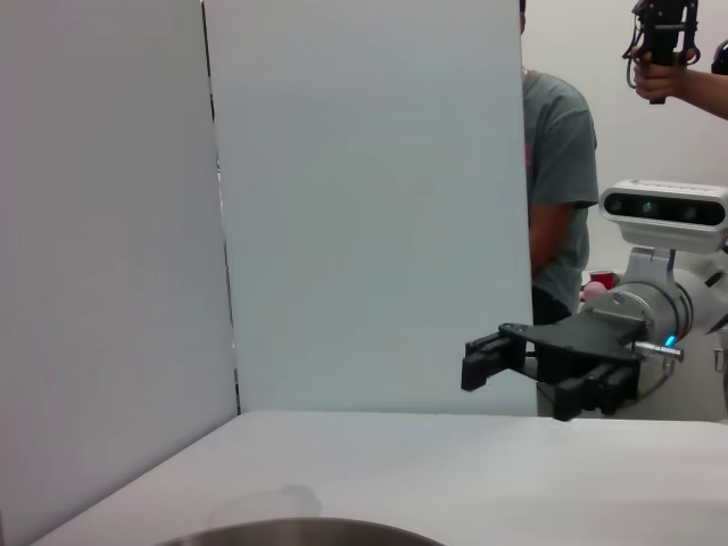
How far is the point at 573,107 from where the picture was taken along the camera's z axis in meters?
1.47

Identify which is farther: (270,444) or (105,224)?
(270,444)

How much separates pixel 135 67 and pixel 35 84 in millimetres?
154

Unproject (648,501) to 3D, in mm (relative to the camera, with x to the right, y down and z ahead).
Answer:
(242, 187, 579)

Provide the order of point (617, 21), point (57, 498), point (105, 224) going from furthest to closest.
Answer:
point (617, 21)
point (105, 224)
point (57, 498)

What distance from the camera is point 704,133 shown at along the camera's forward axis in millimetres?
2148

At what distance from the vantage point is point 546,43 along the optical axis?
2.27 metres

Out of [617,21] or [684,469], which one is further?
[617,21]

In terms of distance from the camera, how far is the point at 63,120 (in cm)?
65.3

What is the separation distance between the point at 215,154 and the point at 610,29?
1753 mm

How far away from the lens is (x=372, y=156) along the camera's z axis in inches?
33.80

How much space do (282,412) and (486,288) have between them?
0.32m

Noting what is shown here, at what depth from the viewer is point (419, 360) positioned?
872 millimetres

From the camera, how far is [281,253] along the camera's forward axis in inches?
35.62

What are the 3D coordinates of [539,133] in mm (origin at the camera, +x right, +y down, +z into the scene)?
(398, -309, 1512)

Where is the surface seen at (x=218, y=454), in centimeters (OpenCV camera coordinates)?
(-15.4, 20.0, 78.0)

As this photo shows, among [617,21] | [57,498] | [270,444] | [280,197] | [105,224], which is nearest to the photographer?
[57,498]

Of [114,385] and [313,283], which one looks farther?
[313,283]

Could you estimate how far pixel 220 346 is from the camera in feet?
2.95

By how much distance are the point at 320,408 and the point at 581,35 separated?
1799 mm

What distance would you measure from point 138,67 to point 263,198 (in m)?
0.22

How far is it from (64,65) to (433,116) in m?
0.41

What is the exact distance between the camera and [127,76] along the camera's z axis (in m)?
0.75
